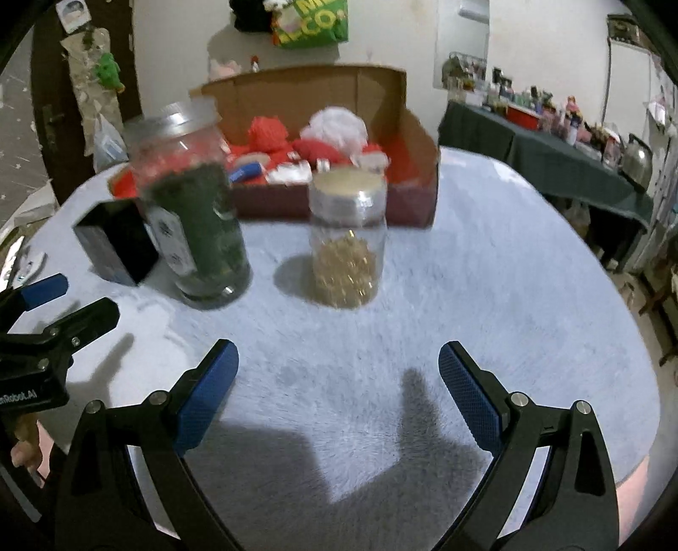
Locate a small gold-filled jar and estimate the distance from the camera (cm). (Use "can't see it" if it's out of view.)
(347, 242), 13 centimetres
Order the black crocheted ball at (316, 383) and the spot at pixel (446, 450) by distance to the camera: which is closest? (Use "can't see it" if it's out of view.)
can't see it
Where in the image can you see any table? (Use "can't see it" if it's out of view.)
(487, 262)
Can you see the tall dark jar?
yes
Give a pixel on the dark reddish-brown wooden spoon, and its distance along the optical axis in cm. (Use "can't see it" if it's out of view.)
can't see it
